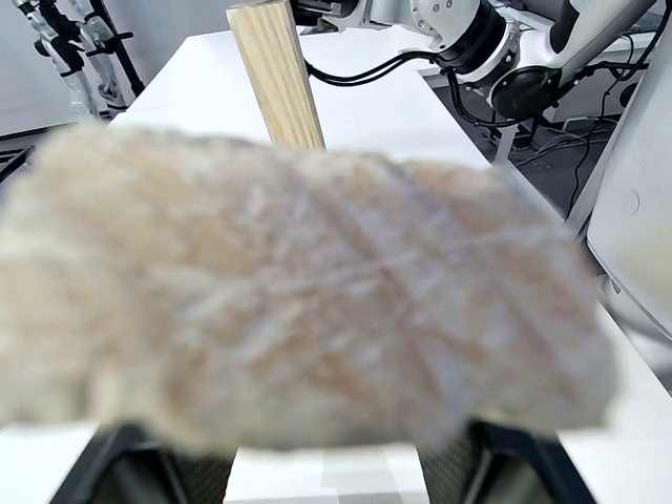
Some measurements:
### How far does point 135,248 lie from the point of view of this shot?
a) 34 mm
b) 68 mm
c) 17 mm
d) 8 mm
b

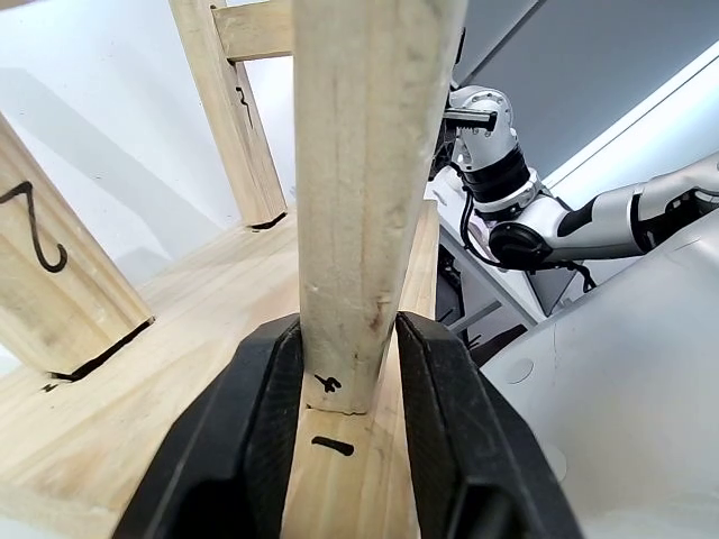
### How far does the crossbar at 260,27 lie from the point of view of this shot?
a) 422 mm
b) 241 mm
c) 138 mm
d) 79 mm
b

